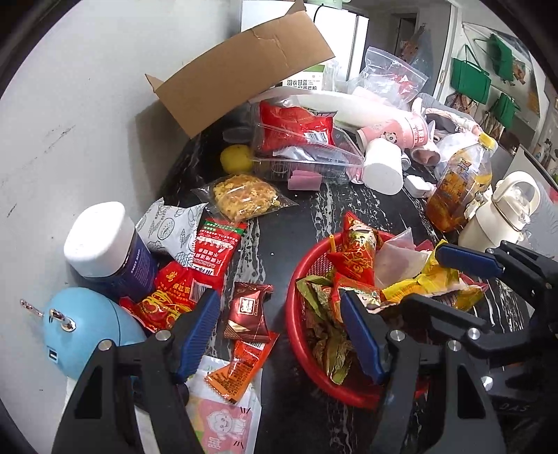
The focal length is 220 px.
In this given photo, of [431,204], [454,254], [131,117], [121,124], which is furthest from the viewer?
[431,204]

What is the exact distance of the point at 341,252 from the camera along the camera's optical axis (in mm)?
180

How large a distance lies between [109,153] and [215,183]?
16.6 centimetres

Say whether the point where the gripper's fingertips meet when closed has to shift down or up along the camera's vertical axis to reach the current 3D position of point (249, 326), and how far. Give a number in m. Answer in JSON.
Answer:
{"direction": "down", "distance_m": 0.049}

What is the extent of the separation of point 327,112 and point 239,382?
51.1cm

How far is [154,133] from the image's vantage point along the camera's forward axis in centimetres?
29.3

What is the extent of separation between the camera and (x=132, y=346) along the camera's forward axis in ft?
0.219

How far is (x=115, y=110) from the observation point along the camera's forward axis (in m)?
0.175

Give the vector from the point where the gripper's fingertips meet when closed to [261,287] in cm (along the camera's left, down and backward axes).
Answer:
(1.7, 1.9, -8.8)

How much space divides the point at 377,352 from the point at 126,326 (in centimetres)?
17.1

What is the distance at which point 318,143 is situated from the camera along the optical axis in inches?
13.04

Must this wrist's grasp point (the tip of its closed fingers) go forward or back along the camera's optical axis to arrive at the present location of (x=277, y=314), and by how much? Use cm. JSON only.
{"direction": "forward", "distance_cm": 8.2}

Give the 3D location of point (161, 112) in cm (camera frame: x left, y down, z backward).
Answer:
(21.3, -22.5, -30.2)

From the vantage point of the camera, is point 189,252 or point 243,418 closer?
point 243,418

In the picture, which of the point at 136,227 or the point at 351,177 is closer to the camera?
the point at 136,227

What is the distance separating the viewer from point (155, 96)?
26.5 cm

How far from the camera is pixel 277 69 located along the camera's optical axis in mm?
209

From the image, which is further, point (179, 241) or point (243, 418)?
point (179, 241)

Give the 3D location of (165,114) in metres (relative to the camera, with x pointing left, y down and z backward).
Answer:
(0.213, -0.231, -0.316)

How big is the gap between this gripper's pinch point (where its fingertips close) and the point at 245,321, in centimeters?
7.9

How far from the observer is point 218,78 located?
19.9 centimetres

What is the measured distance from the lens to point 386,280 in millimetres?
172

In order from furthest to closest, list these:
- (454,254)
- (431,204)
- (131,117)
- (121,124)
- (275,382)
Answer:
(431,204) > (131,117) > (121,124) > (275,382) > (454,254)

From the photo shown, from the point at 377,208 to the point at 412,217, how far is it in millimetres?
75

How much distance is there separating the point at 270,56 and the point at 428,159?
1.595ft

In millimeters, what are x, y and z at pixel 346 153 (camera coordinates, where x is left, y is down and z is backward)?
(-116, -140, -331)

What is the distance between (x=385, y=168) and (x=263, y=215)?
9.02 inches
